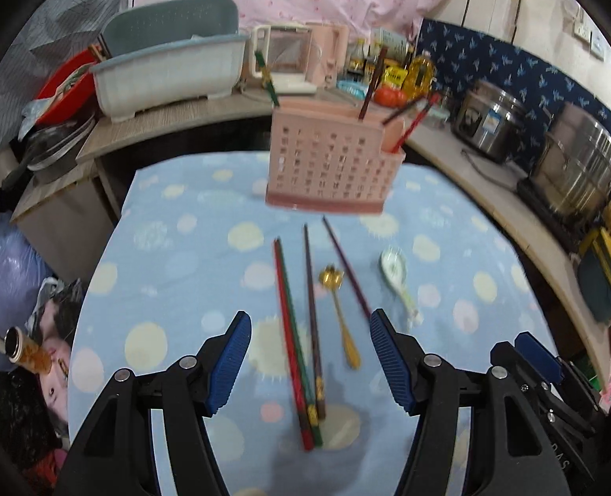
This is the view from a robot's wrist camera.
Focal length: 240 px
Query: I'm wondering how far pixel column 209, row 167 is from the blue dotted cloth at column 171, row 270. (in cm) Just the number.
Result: 22.9
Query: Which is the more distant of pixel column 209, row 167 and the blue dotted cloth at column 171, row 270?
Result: pixel column 209, row 167
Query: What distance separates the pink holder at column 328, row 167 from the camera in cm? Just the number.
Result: 30.6
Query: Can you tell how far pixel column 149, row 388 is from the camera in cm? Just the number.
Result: 6.3
